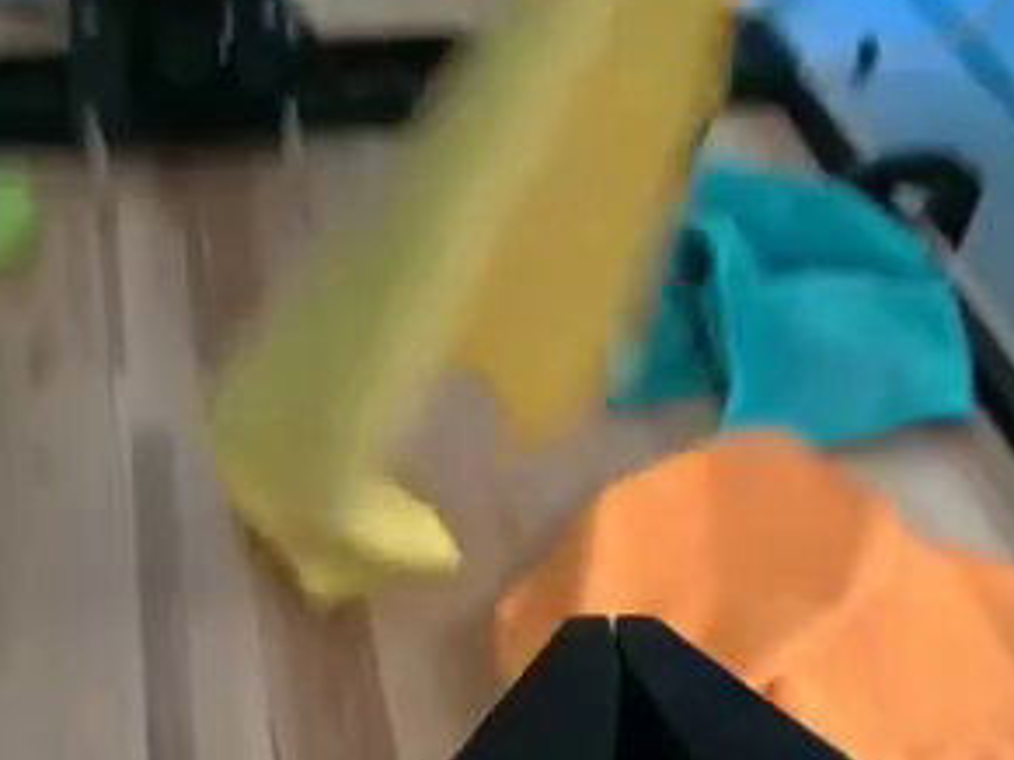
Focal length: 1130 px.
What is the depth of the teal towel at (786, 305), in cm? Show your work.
Real size ≈ 14.9 cm
Endpoints: (667, 279), (966, 346)
Size in pixels = √((966 - 667)² + (346 - 279)²) = 306 px
Depth = focal length × real size / size in pixels = 1130 × 14.9 / 306 = 55.0 cm
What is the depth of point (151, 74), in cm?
62.0
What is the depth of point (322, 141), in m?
0.653
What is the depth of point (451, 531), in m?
0.484
